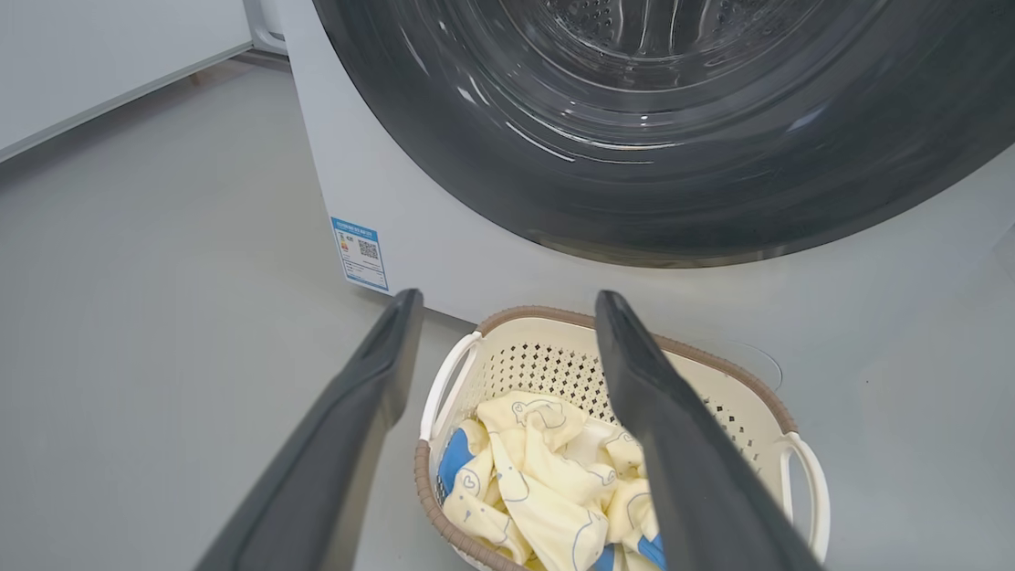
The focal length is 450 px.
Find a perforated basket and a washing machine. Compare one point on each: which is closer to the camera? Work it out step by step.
Perforated basket: at (528, 352), depth ≈ 48.1 cm
Washing machine: at (734, 119), depth ≈ 31.8 cm
Depths: 31.8 < 48.1
Closer: washing machine
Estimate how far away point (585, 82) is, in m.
0.376
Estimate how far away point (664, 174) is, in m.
0.330
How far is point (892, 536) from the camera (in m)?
0.440
